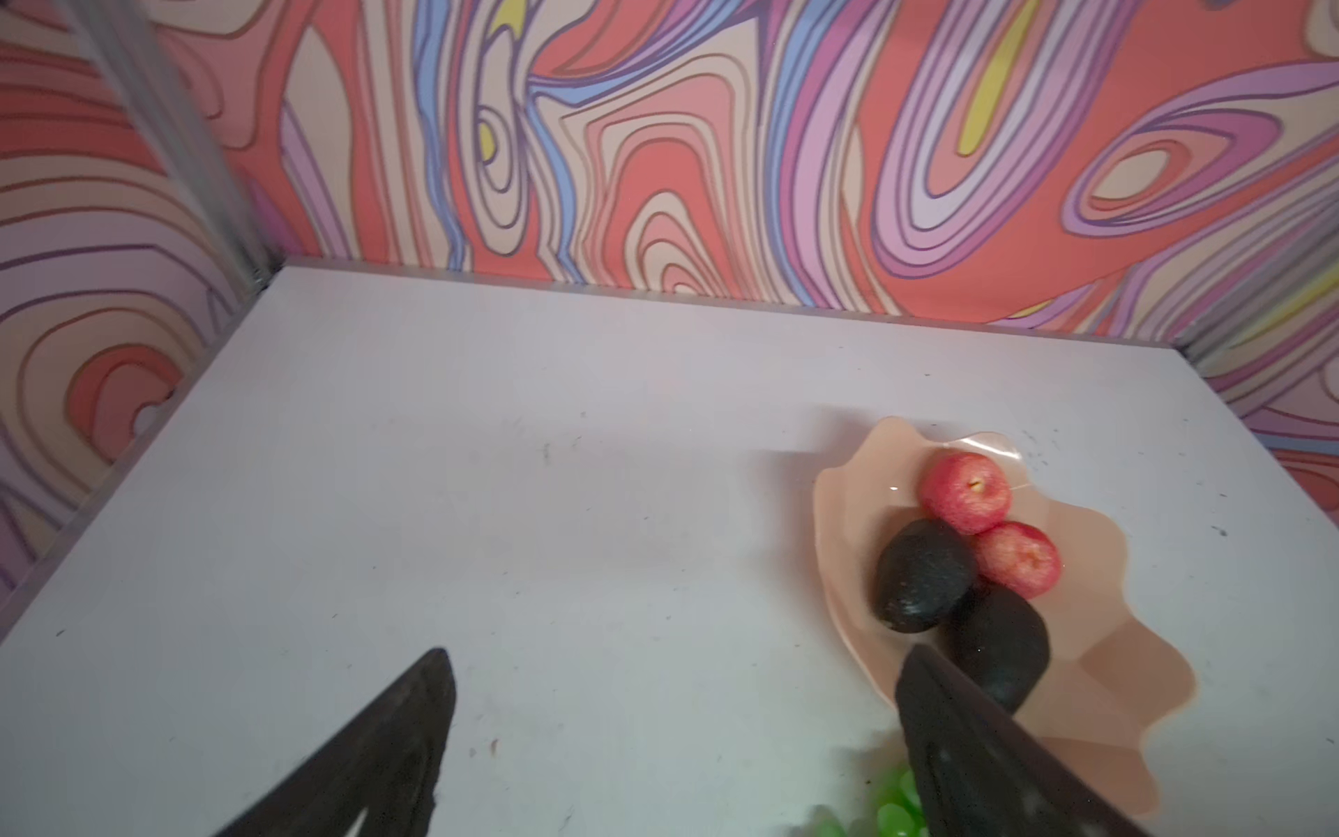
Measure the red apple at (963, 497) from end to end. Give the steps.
Actual size ≈ 5.6 cm
Edges: (948, 522), (989, 458)
Size in the image = √((989 - 948)² + (522 - 458)²) = 76 px
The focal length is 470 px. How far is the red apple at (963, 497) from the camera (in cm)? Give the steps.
Depth = focal length · actual size / size in the image = 470 · 5.6 / 76 = 34.6 cm
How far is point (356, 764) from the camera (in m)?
0.07
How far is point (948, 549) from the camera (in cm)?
33.8
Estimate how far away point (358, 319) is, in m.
0.47
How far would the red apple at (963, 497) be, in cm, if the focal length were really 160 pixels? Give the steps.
Depth = focal length · actual size / size in the image = 160 · 5.6 / 76 = 11.8 cm
